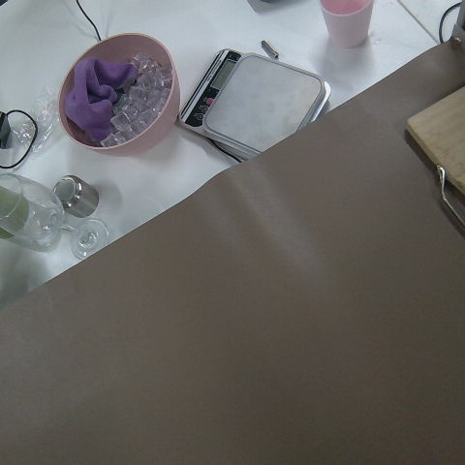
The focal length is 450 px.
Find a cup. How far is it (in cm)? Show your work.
Position in the image: (347, 16)
Opposite edges: (325, 24), (369, 24)
Apparent span = 369 - 325 = 44 px
Actual span ~ 6.1 cm
Depth = focal length * actual span / apparent span = 450 * 6.1 / 44 = 62.4 cm
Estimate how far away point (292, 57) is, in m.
0.707
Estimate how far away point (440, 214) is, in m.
0.479
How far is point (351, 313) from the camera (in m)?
0.478
